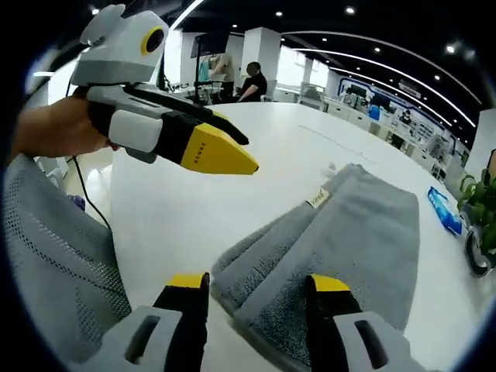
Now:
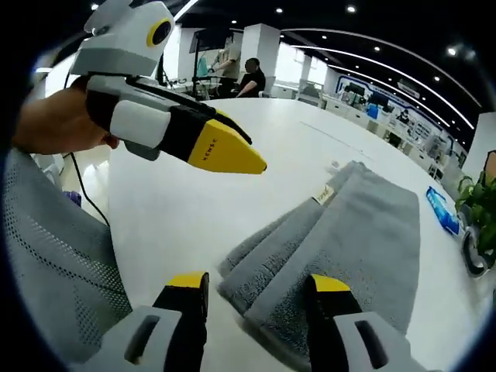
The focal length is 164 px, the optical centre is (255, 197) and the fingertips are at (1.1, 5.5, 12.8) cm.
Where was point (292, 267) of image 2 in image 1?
[283, 269]
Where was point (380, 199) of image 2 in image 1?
[375, 202]
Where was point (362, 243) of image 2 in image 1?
[355, 246]
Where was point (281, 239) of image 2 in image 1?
[272, 242]
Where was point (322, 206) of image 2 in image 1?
[315, 209]
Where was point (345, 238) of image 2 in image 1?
[337, 241]
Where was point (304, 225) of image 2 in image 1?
[295, 228]
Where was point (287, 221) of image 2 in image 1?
[278, 224]
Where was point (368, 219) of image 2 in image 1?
[362, 222]
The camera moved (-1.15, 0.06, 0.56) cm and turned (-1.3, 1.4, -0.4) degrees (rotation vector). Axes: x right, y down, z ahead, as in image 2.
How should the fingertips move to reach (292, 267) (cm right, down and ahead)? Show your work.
In image 1: (283, 269)
Lens distortion: too large to triangulate
Estimated depth ≈ 12.1 cm
Right of the camera ≈ 3.0 cm
Down from the camera ≈ 5.6 cm
Offset = (right, down, depth) − fingertips = (3.0, 5.6, 12.1) − (1.1, 5.5, 12.8) = (1.9, 0.1, -0.7) cm
Between the fingers? yes
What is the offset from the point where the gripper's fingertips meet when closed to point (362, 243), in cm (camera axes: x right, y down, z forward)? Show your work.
In image 1: (355, 246)
Lens distortion: too large to triangulate
Estimated depth ≈ 14.6 cm
Right of the camera ≈ 11.7 cm
Down from the camera ≈ 5.0 cm
Offset = (right, down, depth) − fingertips = (11.7, 5.0, 14.6) − (1.1, 5.5, 12.8) = (10.6, -0.5, 1.8) cm
Between the fingers? no
